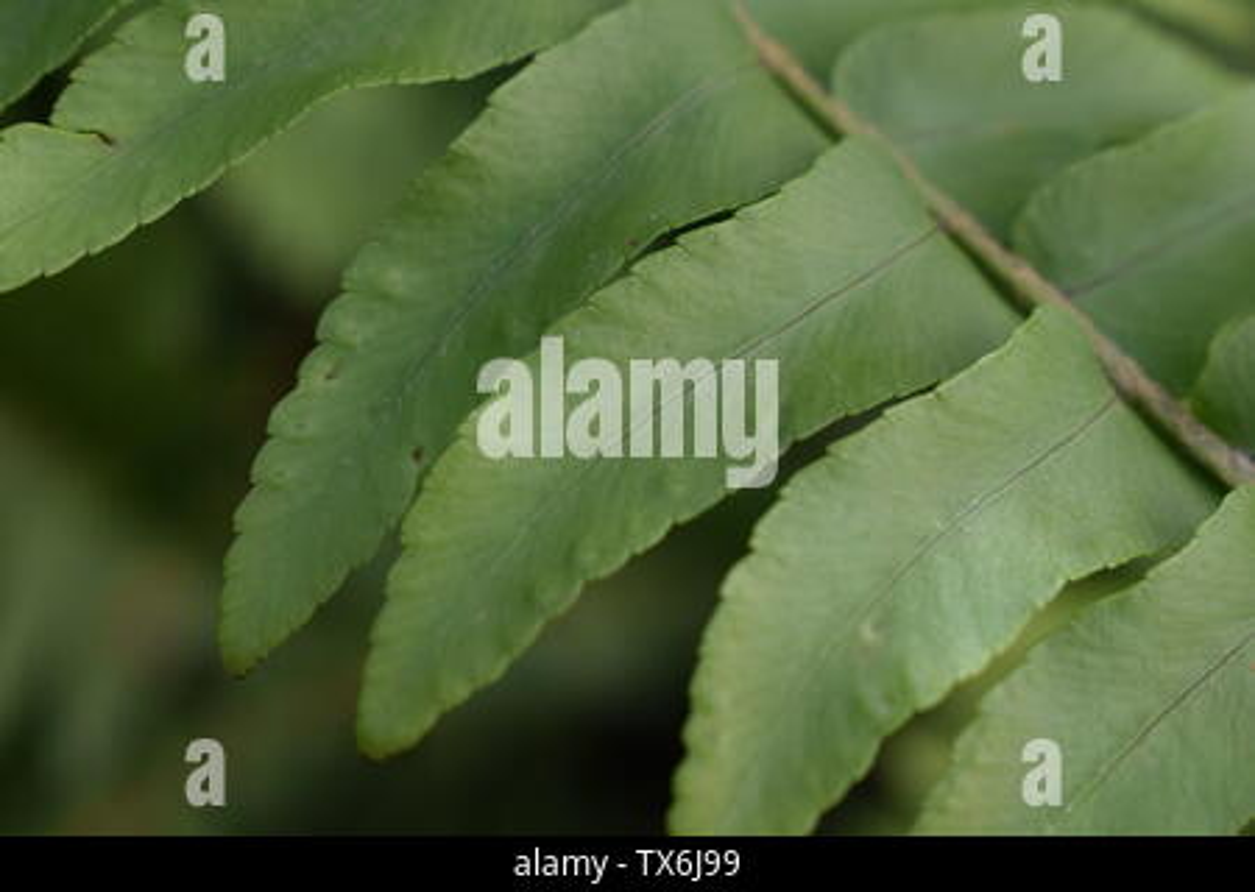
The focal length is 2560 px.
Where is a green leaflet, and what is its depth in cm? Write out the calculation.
Position in the image: (679, 305)
Endpoints: (361, 706), (924, 216)
Span in the image = √((924 − 361)² + (706 − 216)²) = 746 px
Physical span ≈ 6.0 cm
Depth = focal length × physical span / span in the image = 2560 × 6.0 / 746 = 20.6 cm
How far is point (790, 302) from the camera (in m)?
0.21
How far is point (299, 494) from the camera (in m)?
0.20
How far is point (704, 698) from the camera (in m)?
0.19
